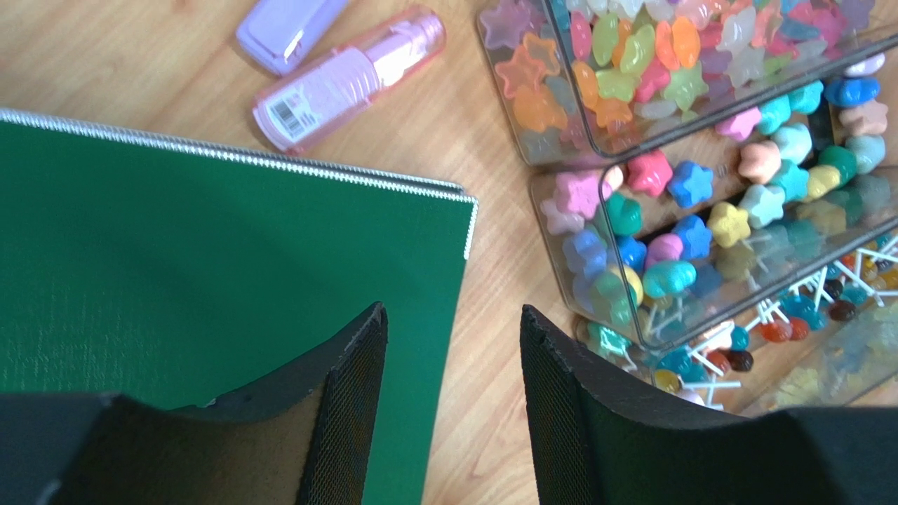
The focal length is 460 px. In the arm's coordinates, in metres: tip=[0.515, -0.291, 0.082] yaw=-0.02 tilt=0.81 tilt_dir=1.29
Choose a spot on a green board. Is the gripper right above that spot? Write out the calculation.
Green board: at (191, 261)
Where the gripper would land: (420, 287)
Gap right in the image ≈ -0.087 m
Gap up in the image ≈ 0.014 m
Image right, in the arm's axes = (cos(yaw), sin(yaw)) = (cos(-0.02), sin(-0.02)) = (1.000, -0.020)
Image up, in the arm's axes = (-sin(yaw), cos(yaw)) = (0.020, 1.000)
Move = gap right × image right + gap up × image up = -0.087 × (1.000, -0.020) + 0.014 × (0.020, 1.000) = (-0.087, 0.016) m
Goal = tip + move = (0.515, -0.291) + (-0.087, 0.016) = (0.428, -0.275) m
Distance to move = √((-0.087)² + 0.016²) = 0.088 m
Lined up (within 0.02 m)? 0.088 ≥ 0.02, so no
